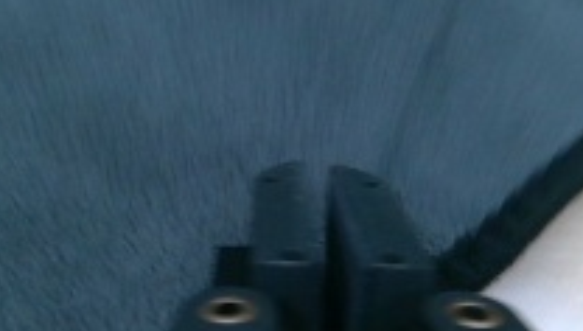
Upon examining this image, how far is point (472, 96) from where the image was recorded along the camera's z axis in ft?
0.575

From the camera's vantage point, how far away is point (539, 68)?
7.15 inches

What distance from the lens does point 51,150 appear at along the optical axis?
0.158m

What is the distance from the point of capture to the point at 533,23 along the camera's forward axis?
0.191m

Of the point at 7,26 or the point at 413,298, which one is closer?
the point at 413,298

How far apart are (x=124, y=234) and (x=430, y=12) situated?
0.378ft

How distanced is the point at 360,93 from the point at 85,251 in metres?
0.085

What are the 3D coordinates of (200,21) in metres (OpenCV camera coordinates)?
(-0.028, -0.043, 0.185)

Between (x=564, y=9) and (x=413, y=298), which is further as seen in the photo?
(x=564, y=9)

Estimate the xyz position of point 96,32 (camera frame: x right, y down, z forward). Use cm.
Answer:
(-5.8, -4.0, 18.2)

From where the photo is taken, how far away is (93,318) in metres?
0.121

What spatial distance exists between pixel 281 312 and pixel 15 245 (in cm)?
8.4

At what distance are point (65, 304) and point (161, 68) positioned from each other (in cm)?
7.6

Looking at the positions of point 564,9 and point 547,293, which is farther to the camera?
point 564,9

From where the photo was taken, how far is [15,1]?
0.189 meters

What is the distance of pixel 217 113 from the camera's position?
166mm

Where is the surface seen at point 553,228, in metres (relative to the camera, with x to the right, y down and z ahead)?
(0.065, 0.016, 0.153)

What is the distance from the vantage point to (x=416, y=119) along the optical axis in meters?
0.170

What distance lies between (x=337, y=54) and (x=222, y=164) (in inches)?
1.97

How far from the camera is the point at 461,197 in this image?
0.510 feet

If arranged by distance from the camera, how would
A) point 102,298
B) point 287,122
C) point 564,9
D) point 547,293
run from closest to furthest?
point 102,298 → point 547,293 → point 287,122 → point 564,9

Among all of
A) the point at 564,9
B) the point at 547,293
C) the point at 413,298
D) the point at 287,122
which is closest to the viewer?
the point at 413,298

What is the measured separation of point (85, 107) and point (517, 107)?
0.394 feet
